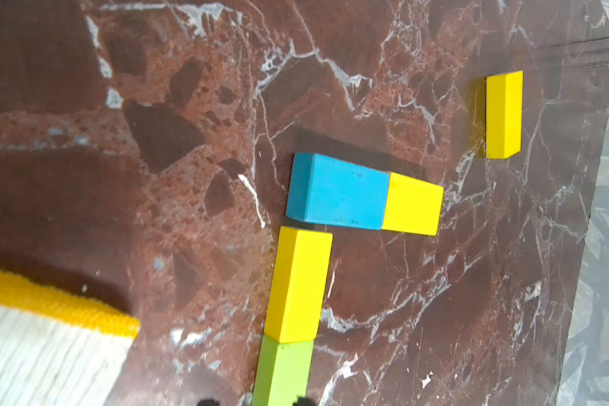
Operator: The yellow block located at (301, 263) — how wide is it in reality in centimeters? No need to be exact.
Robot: Approx. 3 cm.
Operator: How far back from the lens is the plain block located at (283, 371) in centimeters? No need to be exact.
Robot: Approx. 17 cm.
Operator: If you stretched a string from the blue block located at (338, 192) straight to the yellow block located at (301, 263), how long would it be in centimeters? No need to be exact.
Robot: Approx. 4 cm.
